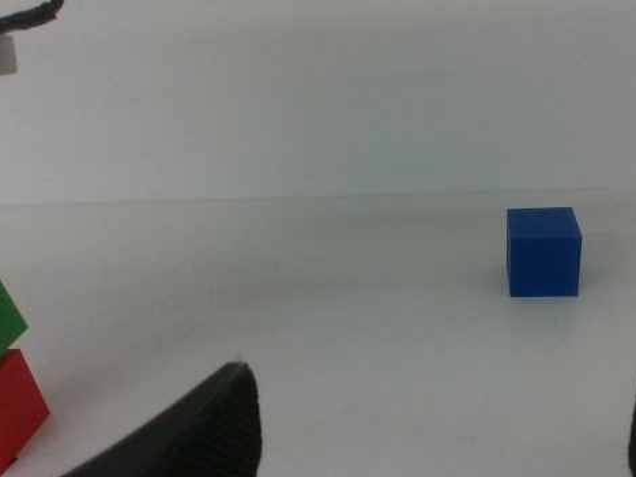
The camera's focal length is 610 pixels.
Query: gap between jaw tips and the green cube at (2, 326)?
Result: 309 mm
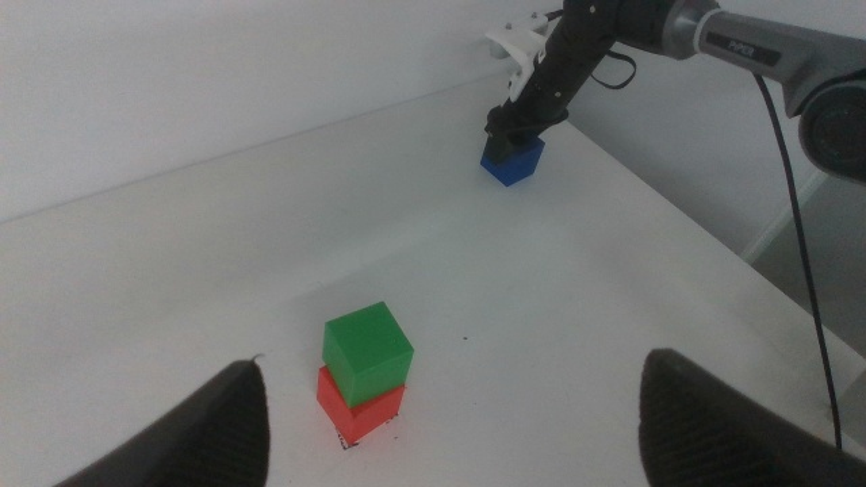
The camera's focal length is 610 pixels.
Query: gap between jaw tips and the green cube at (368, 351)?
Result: 317 mm
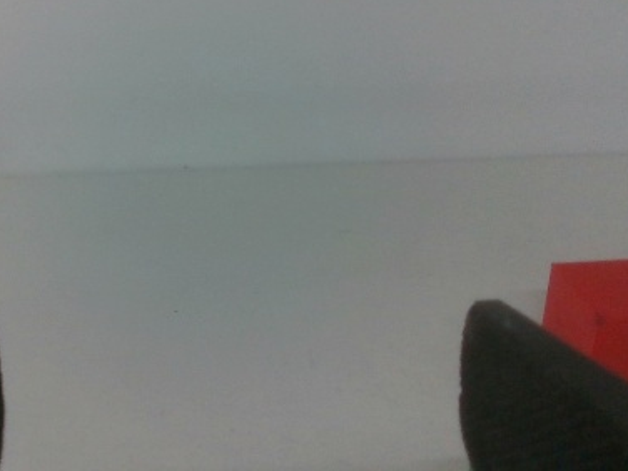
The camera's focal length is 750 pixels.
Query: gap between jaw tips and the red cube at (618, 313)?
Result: 305 mm
